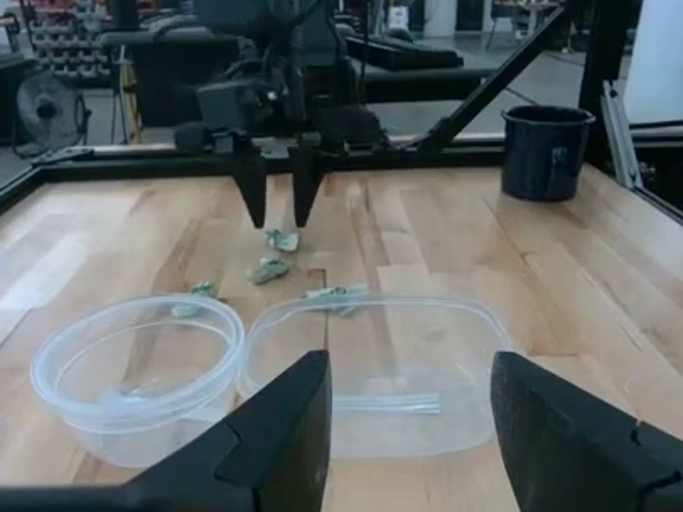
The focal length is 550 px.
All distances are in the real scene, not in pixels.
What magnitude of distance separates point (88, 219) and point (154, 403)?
1.479 feet

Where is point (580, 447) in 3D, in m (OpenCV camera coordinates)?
(0.031, 0.025, 0.068)

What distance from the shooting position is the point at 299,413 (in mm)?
76

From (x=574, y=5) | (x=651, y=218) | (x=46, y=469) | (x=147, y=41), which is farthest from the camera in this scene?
(x=147, y=41)

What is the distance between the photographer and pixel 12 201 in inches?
28.65

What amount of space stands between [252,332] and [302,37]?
0.256 metres

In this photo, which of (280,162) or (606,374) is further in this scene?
(280,162)

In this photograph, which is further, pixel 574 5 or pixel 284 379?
pixel 574 5

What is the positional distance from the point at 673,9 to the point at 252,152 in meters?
3.499

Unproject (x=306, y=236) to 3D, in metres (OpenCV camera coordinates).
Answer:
(-0.038, -0.021, 0.608)

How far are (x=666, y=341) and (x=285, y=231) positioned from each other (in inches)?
15.26

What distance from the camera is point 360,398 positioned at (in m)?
0.364

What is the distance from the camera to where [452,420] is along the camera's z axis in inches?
13.68

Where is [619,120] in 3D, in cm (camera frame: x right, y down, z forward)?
(39.0, -19.0, 75.4)

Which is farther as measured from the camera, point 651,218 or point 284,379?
point 651,218

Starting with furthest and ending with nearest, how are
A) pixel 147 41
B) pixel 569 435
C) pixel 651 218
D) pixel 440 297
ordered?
pixel 147 41 → pixel 651 218 → pixel 440 297 → pixel 569 435

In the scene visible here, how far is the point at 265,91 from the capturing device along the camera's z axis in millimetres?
450

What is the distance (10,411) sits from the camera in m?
0.375

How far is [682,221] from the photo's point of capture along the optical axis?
60.4 cm

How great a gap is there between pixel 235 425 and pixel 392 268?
46.4 centimetres

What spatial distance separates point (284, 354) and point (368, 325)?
72mm

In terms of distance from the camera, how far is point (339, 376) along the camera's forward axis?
0.387 meters

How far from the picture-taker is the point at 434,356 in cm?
40.2
